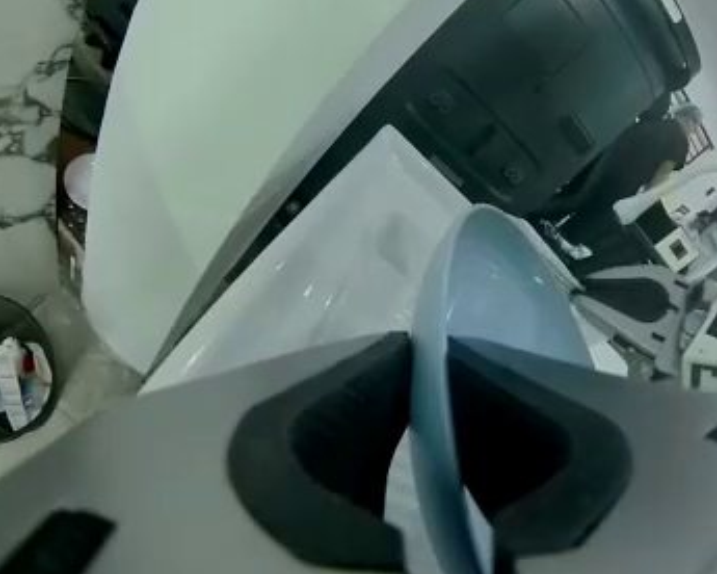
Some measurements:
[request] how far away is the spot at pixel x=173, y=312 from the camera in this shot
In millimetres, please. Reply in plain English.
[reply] Its depth is about 501 millimetres.
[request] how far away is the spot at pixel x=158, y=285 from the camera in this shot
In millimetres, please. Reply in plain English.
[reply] Its depth is about 464 millimetres.
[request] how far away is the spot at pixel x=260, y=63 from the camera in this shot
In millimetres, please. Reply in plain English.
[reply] Its depth is about 200 millimetres.
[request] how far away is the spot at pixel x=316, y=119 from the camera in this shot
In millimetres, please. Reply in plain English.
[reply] Its depth is about 242 millimetres.
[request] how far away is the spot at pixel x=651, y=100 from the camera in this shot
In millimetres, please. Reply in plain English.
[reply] Its depth is about 413 millimetres.
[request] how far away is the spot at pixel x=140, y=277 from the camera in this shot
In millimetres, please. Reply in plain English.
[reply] Its depth is about 471 millimetres.
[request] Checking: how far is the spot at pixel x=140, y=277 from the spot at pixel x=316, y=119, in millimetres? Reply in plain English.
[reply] It comes to 406 millimetres.
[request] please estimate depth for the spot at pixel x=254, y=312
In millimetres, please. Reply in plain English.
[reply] About 182 millimetres from the camera.
